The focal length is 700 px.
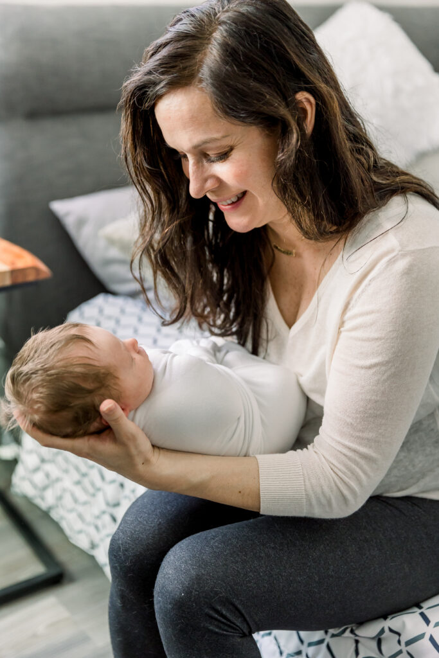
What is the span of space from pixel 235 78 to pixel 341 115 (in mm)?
196

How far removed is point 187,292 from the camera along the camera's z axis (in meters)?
1.28

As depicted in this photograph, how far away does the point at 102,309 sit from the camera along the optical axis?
184 centimetres

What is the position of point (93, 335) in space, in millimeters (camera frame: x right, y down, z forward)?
(-181, 10, 1003)

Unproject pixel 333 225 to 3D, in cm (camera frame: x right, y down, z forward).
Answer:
(17, -15, 104)

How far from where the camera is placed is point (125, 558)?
108 centimetres

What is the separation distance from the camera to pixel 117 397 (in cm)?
99

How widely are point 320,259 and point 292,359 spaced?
0.58 ft

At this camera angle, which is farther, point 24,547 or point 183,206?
point 24,547

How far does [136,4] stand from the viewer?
2.05 meters

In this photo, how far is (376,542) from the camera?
1.00 metres

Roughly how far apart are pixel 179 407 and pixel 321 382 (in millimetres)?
236

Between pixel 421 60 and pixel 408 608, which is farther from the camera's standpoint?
pixel 421 60

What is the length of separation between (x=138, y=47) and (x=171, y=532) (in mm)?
1477

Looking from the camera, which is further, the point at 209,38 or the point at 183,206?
the point at 183,206

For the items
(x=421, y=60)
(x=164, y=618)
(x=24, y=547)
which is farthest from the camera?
(x=421, y=60)

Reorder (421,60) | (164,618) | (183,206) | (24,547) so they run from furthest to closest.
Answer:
(421,60) > (24,547) > (183,206) > (164,618)

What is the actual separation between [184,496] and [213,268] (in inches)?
16.3

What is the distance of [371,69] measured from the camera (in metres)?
2.08

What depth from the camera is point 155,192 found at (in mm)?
1189

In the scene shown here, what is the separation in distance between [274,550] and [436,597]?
0.27m

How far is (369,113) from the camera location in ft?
6.59

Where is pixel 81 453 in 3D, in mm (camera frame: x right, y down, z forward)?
(-191, 172, 964)
